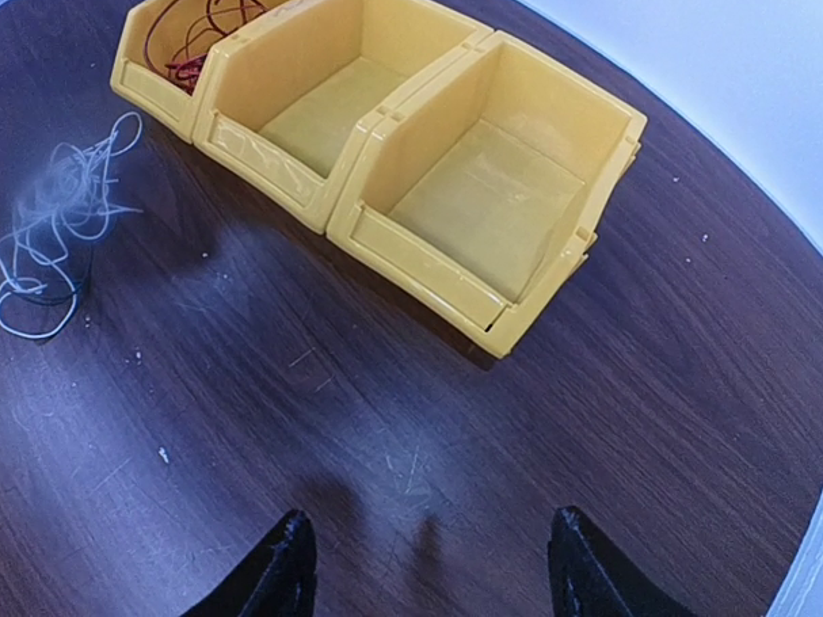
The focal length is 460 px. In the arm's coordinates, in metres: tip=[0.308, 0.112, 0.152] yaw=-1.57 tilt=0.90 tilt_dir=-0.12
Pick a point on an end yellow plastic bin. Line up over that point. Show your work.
End yellow plastic bin: at (477, 190)
Where the gripper would land: (392, 520)
Offset right in the picture: about 0.054 m
Offset up in the picture: about 0.210 m
Picture right, in the arm's axes = (cos(yaw), sin(yaw)) = (cos(-1.57), sin(-1.57)) = (0.001, -1.000)
Picture up, in the arm's axes = (-sin(yaw), cos(yaw)) = (1.000, 0.001)
Move = offset right * picture right + offset up * picture up = 0.054 * (0.001, -1.000) + 0.210 * (1.000, 0.001) = (0.210, -0.054) m
New position = tip + move = (0.308, 0.112) + (0.210, -0.054) = (0.518, 0.058) m
Length of the move = sqrt(0.210^2 + (-0.054)^2) = 0.217 m
Lined up to begin with (within 0.02 m)? 0.217 >= 0.02, so no
